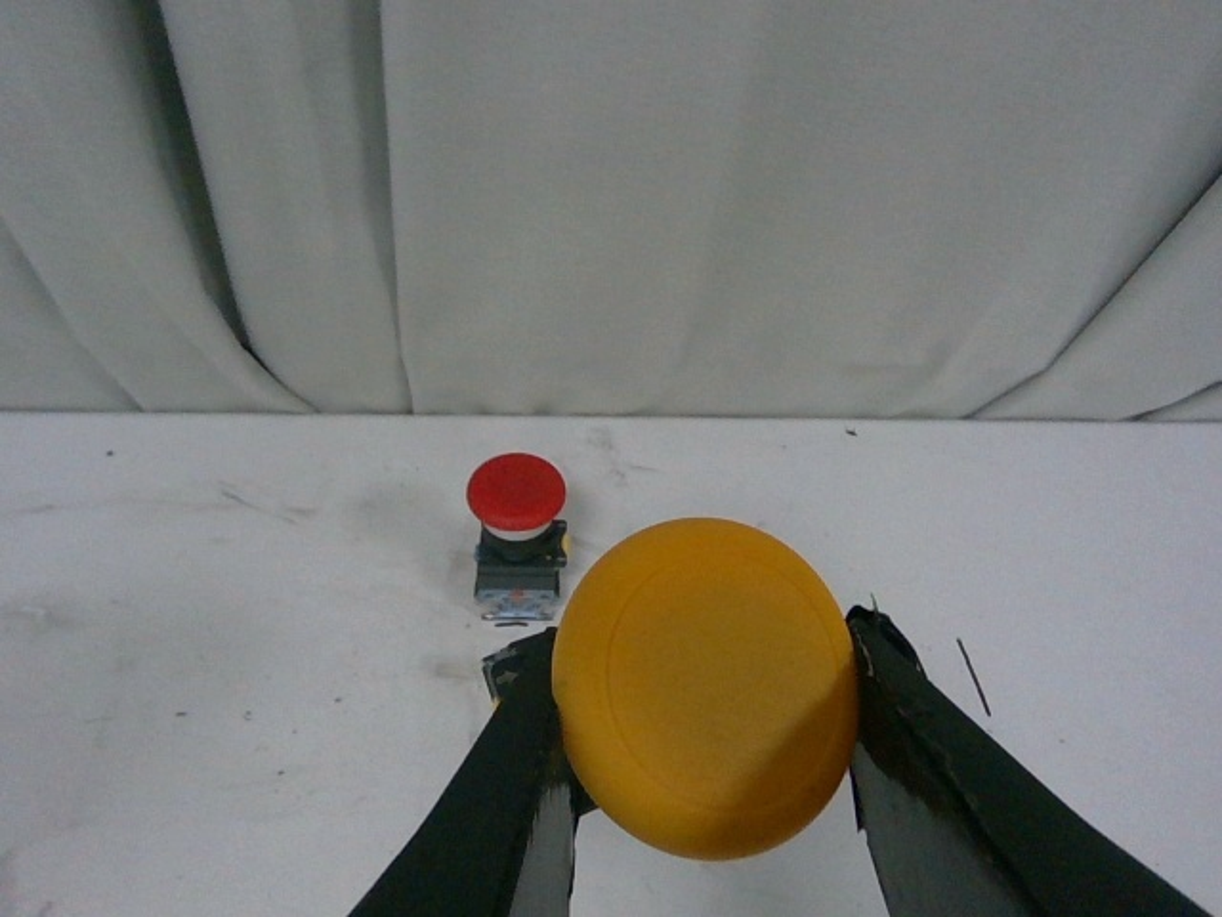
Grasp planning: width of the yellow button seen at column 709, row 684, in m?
0.034 meters
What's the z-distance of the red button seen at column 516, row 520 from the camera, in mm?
290 millimeters
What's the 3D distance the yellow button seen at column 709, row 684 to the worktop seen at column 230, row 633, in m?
0.304 meters
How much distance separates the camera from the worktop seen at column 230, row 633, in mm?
327 millimeters
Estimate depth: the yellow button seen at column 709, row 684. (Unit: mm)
84 millimeters
